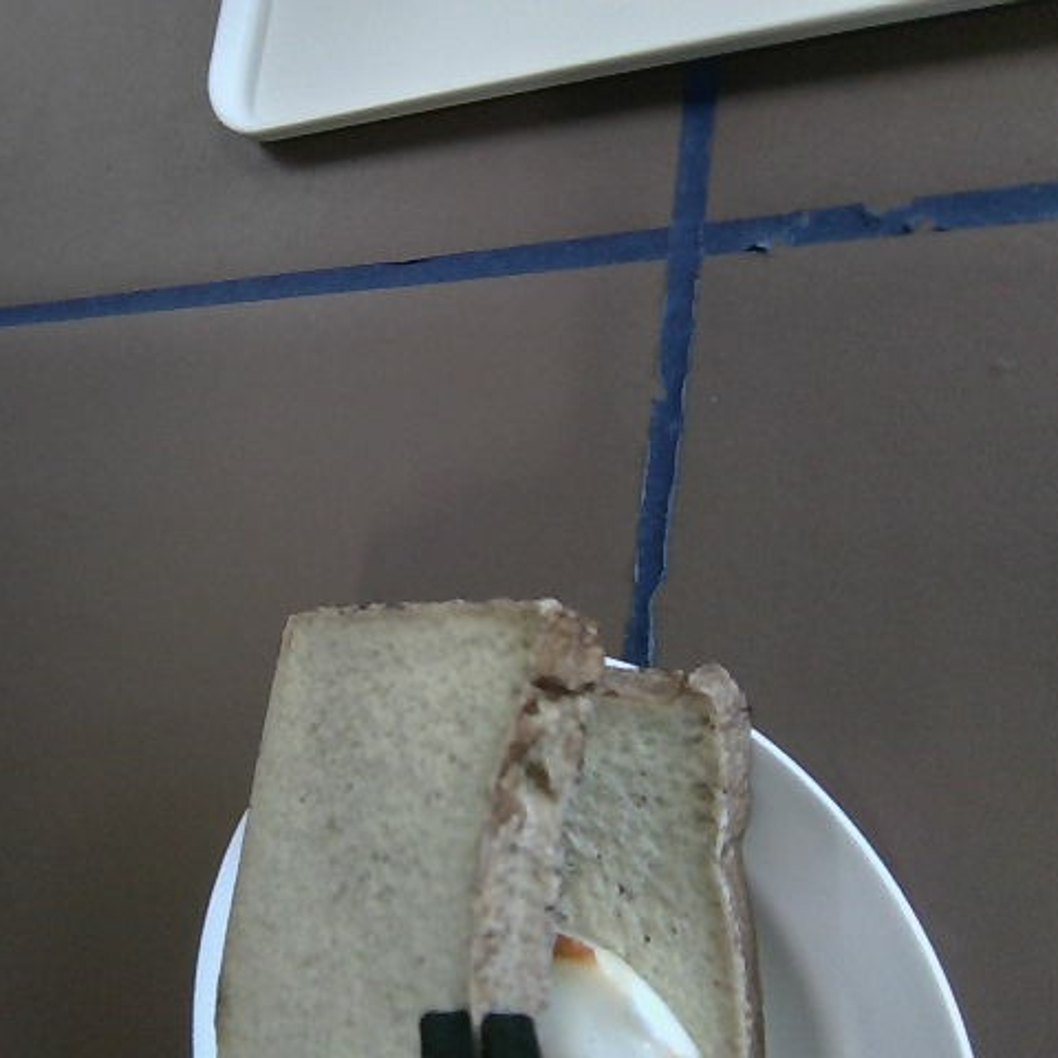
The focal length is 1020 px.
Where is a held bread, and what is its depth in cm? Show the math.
Pixel: (389, 860)
Opposite edges: (490, 600), (490, 1012)
Span in the image = 1012 - 600 = 412 px
Physical span ≈ 5.9 cm
Distance = focal length · physical span / span in the image = 1020 · 5.9 / 412 = 14.6 cm
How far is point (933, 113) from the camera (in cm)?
26.2
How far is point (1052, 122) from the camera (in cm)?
24.6
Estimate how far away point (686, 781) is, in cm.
20.9
